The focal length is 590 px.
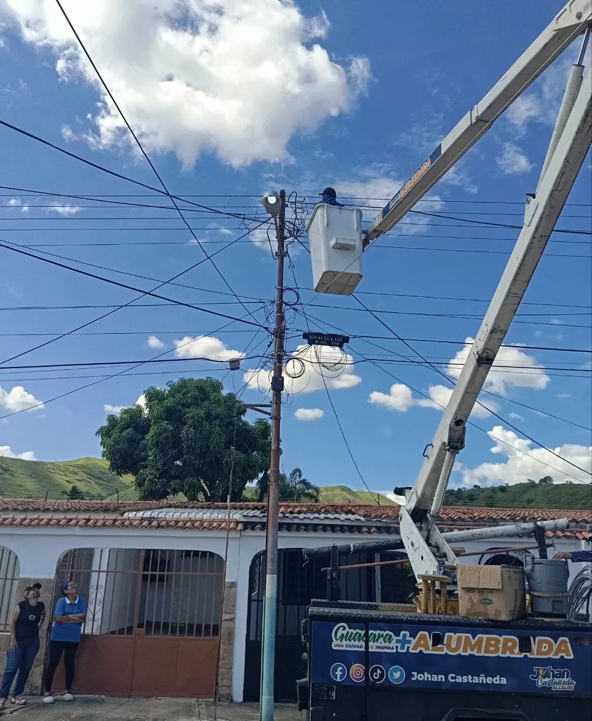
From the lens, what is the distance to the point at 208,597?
40.1ft

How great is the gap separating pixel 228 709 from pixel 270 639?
1.65 metres

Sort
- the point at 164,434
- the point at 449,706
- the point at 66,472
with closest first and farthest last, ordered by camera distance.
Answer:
the point at 449,706 → the point at 164,434 → the point at 66,472

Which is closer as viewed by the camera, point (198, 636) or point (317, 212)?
point (317, 212)

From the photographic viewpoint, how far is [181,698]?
370 inches

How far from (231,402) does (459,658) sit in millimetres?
20561

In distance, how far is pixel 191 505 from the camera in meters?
14.1

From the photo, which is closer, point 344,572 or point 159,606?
point 344,572

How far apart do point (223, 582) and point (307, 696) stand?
473cm

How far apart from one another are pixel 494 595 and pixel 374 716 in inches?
56.2

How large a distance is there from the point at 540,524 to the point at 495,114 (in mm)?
4323

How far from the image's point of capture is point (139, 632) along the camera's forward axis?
9789mm

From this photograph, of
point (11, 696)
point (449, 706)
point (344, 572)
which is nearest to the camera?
point (449, 706)

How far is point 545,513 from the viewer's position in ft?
40.1

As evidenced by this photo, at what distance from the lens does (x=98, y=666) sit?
9547mm

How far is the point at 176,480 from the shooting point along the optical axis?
77.4 ft

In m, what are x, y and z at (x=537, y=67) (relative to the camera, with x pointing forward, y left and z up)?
(5.55, -2.27, 2.75)

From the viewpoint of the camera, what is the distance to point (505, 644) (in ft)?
16.3

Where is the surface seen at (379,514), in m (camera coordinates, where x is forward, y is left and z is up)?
(11.19, -1.58, -2.91)

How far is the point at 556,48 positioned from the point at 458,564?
490 cm

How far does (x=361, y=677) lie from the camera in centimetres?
499

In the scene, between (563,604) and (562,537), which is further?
(562,537)

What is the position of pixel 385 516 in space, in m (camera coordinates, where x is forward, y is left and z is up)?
(10.92, -1.66, -2.88)
